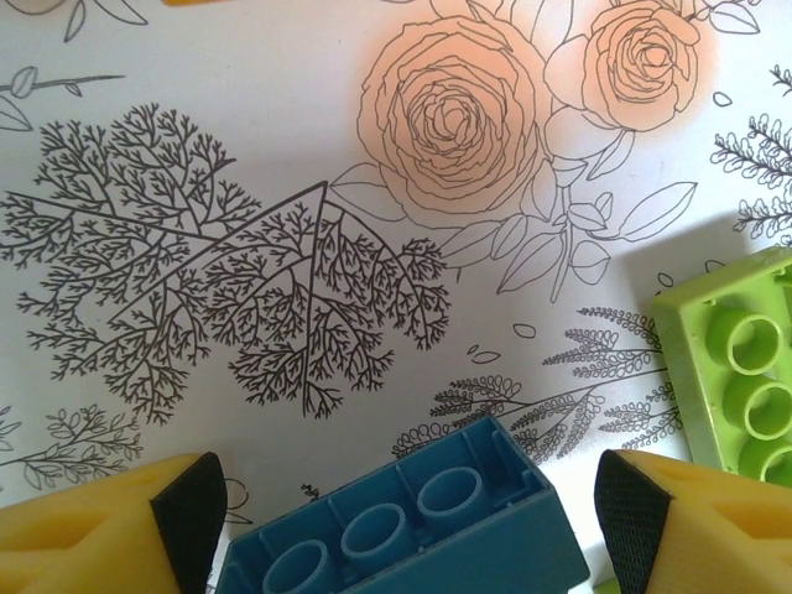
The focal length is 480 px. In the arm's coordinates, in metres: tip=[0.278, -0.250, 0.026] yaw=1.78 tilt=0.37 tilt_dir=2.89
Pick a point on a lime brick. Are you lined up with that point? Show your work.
Lime brick: at (736, 359)
Where the gripper would land: (409, 474)
Error right in the image ~ 0.072 m
Error up in the image ~ 0.018 m
Image right, in the arm's axes = (cos(yaw), sin(yaw)) = (cos(1.78), sin(1.78)) = (-0.208, 0.978)
Image up, in the arm's axes = (-sin(yaw), cos(yaw)) = (-0.978, -0.208)
Move = error right * image right + error up * image up = 0.072 * (-0.208, 0.978) + 0.018 * (-0.978, -0.208) = (-0.033, 0.067) m
Target = tip + move = (0.278, -0.250) + (-0.033, 0.067) = (0.245, -0.183) m
Distance to move = sqrt((-0.033)**2 + 0.067**2) = 0.075 m
Lined up (within 0.02 m)? 0.075 >= 0.02, so no
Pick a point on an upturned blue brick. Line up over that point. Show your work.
Upturned blue brick: at (415, 558)
Where the gripper would land: (409, 474)
Error right in the image ~ -0.003 m
Error up in the image ~ -0.003 m
Image right, in the arm's axes = (cos(yaw), sin(yaw)) = (cos(1.78), sin(1.78)) = (-0.208, 0.978)
Image up, in the arm's axes = (-sin(yaw), cos(yaw)) = (-0.978, -0.208)
Move = error right * image right + error up * image up = -0.003 * (-0.208, 0.978) + (-0.003) * (-0.978, -0.208) = (0.004, -0.002) m
Target = tip + move = (0.278, -0.250) + (0.004, -0.002) = (0.282, -0.252) m
Distance to move = sqrt(0.004**2 + (-0.002)**2) = 0.004 m
Lined up to begin with (within 0.02 m)? 0.004 < 0.02, so yes
